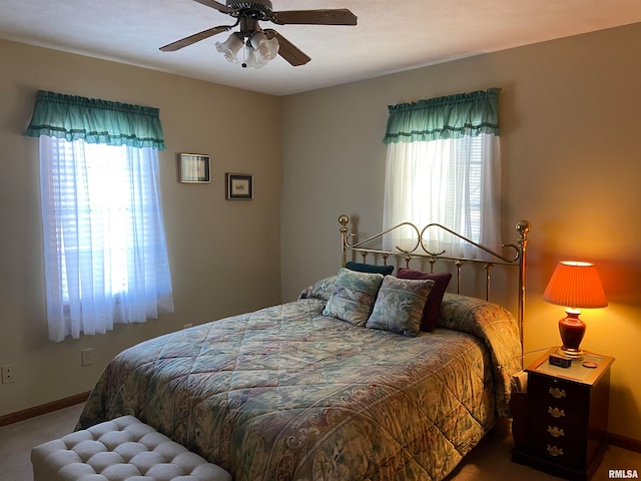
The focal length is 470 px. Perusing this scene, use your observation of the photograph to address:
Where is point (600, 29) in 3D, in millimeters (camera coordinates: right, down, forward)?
(1686, -1270, 2836)

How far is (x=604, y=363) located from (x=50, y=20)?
3.76m

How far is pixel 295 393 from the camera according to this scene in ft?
6.79

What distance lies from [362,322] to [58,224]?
2.18 meters

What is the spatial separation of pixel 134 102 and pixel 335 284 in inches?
82.5

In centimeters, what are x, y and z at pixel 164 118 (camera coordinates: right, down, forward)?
(-128, -100, 387)

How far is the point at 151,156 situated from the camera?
373 centimetres

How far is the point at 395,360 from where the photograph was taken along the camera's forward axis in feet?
8.05

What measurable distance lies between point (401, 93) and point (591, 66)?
137 centimetres

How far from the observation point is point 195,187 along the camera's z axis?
4.12 meters

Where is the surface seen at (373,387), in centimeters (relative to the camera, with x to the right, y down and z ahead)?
(24, 66, 213)

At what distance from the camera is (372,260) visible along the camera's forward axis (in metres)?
4.09

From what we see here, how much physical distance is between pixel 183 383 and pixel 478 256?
7.20 feet

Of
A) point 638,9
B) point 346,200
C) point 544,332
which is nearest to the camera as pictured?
point 638,9

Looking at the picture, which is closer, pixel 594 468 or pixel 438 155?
pixel 594 468

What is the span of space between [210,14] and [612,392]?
3.28 meters

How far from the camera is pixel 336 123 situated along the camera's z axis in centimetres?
429

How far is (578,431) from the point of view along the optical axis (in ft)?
8.21

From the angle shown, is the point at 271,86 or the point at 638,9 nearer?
the point at 638,9

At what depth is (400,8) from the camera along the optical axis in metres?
2.53

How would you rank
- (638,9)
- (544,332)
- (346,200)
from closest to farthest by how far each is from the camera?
(638,9) < (544,332) < (346,200)

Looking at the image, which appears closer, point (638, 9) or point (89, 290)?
point (638, 9)

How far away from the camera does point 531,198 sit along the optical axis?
3.17 m
